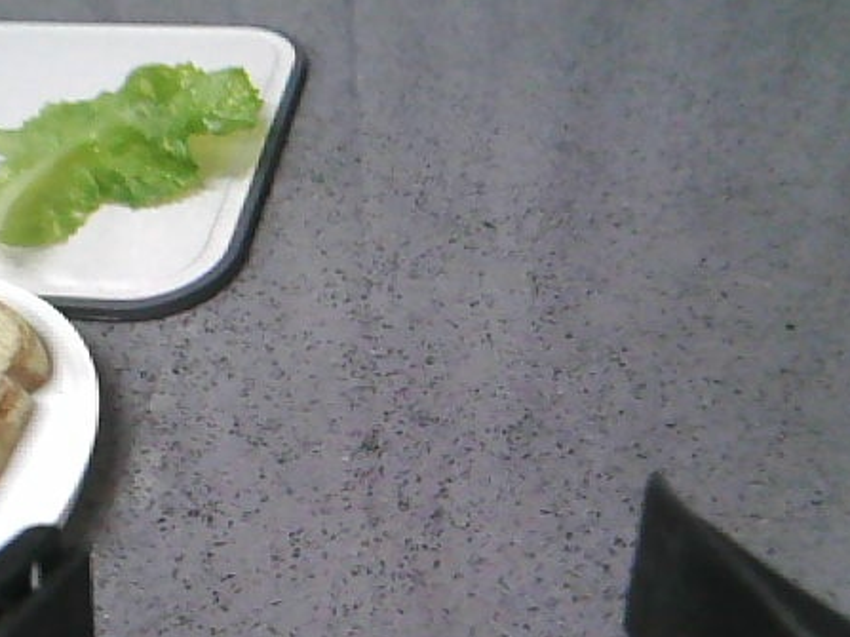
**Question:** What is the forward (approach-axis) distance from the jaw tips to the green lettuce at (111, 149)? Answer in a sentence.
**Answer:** For the fingertips to be even with the green lettuce at (111, 149), the arm must advance 332 millimetres.

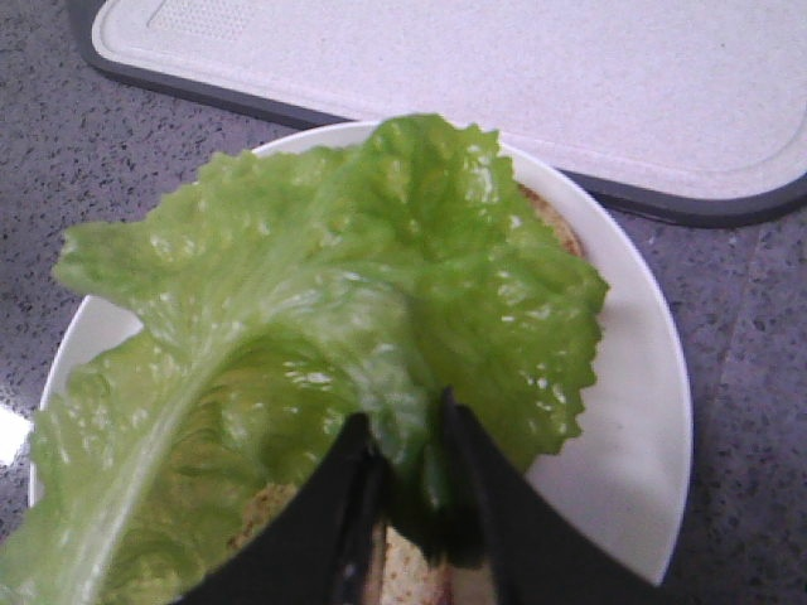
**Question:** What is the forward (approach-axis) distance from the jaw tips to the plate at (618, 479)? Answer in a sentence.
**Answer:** For the fingertips to be even with the plate at (618, 479), the arm must advance 32 millimetres.

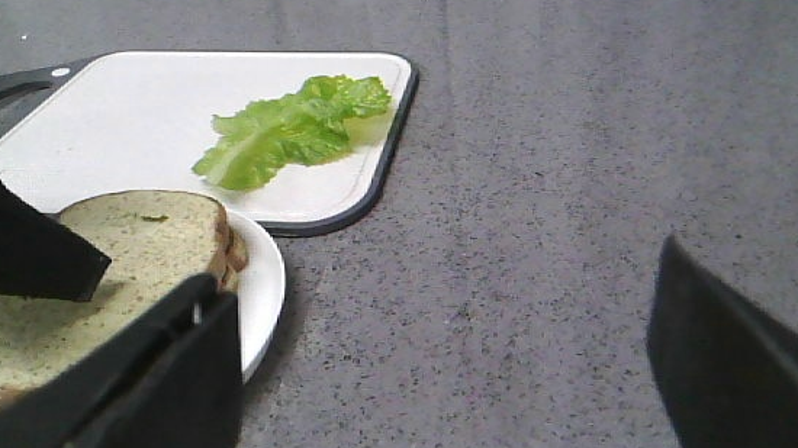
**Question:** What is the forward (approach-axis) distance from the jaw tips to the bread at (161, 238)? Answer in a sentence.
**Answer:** For the fingertips to be even with the bread at (161, 238), the arm must advance 240 millimetres.

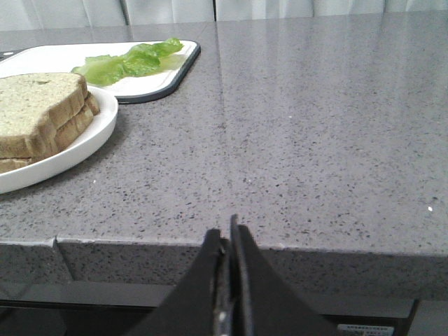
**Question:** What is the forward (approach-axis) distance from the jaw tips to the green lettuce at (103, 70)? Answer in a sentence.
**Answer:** For the fingertips to be even with the green lettuce at (103, 70), the arm must advance 327 millimetres.

